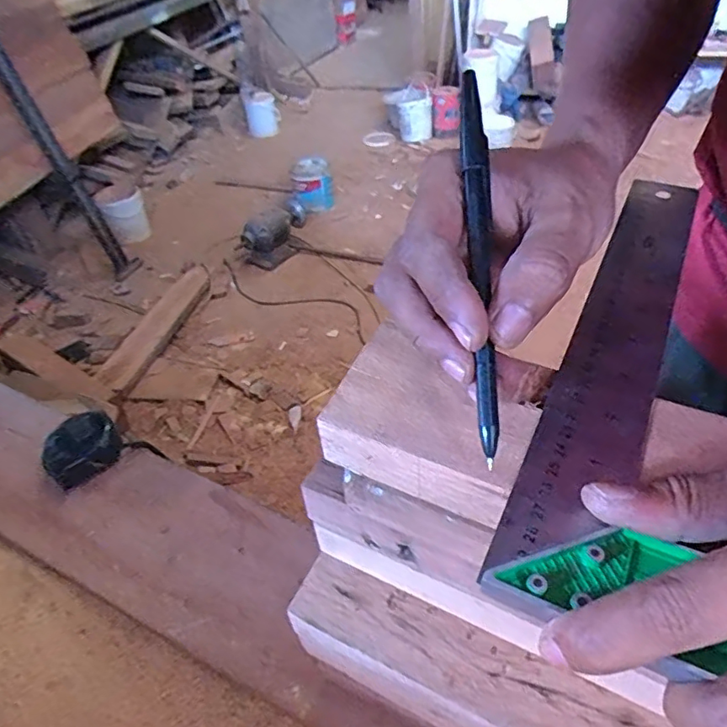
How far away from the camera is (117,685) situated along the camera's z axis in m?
0.426

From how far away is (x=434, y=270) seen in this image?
0.201 m

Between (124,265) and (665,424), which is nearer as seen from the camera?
(665,424)

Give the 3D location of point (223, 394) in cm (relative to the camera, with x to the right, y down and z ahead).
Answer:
(-42.3, 9.3, 168.5)

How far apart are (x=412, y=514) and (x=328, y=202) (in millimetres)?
2552

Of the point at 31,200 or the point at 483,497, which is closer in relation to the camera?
the point at 483,497

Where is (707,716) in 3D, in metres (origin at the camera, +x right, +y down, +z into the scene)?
(0.088, 0.090, 0.142)

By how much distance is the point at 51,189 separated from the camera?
2.495m

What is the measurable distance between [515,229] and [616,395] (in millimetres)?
83

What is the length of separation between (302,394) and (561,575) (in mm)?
1522

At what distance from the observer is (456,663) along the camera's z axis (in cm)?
29.0

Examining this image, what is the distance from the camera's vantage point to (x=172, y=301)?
6.886ft

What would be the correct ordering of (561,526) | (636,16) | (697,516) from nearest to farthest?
(697,516), (561,526), (636,16)

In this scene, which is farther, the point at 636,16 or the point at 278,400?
the point at 278,400

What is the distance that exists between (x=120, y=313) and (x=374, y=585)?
2134 millimetres

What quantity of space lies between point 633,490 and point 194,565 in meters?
0.369

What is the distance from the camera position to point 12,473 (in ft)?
1.751

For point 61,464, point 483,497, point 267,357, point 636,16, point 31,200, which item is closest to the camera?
point 483,497

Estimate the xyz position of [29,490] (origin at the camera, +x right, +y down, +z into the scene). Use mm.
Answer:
(-306, 116, 513)

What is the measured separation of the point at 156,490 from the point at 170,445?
1.055 m

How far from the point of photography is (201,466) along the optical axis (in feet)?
4.635

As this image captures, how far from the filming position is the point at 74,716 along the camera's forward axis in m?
0.418

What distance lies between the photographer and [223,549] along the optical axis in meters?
0.457
